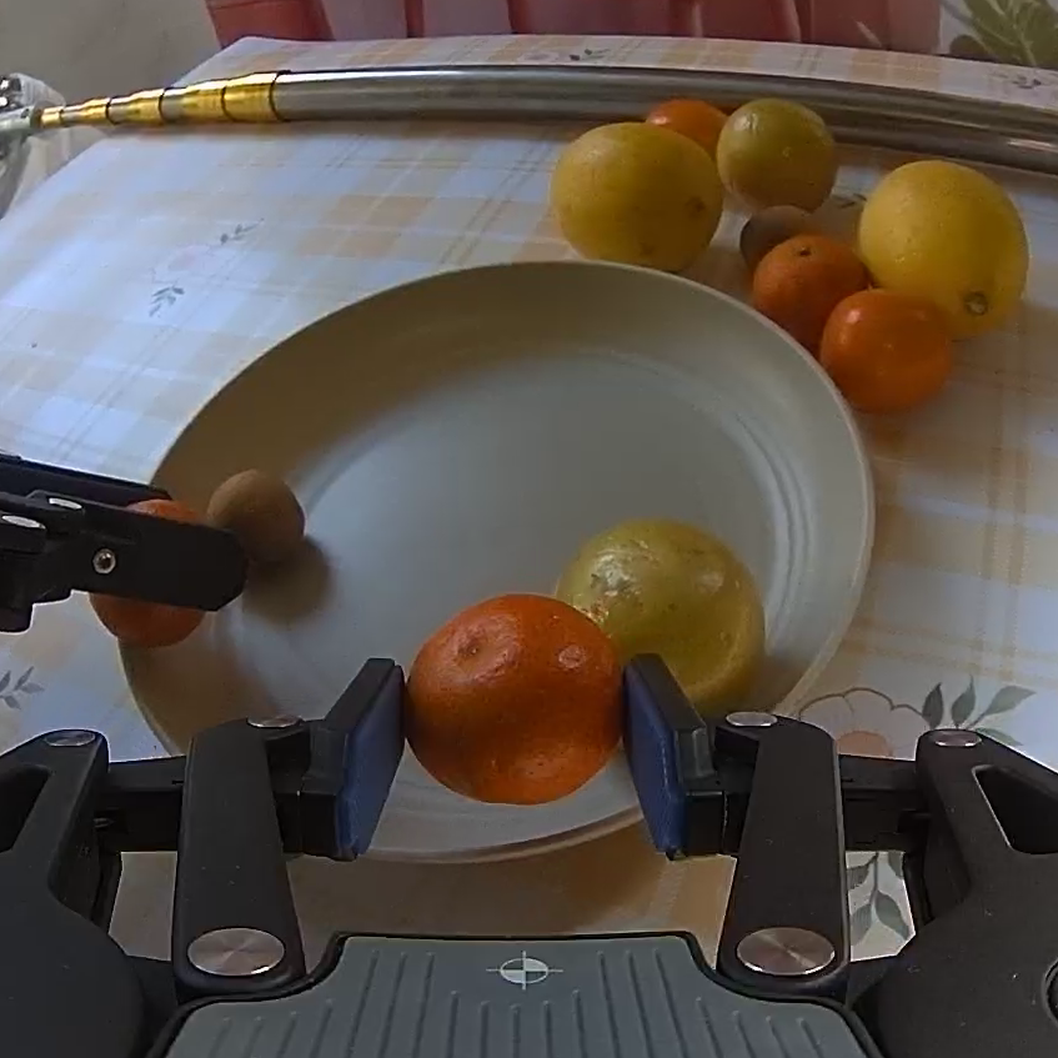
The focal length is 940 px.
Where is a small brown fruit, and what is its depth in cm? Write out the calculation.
Pixel: (254, 502)
Edge pixels: (222, 483), (299, 548)
Size in the image = √((299 − 222)² + (548 − 483)²) = 101 px
Actual size ≈ 2.8 cm
Distance = focal length × actual size ÷ size in the image = 940 × 2.8 ÷ 101 = 26.1 cm
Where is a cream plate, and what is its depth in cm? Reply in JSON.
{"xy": [455, 429], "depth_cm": 28.8}
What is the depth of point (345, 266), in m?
0.378
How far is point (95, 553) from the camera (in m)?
0.174
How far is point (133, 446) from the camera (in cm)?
32.2
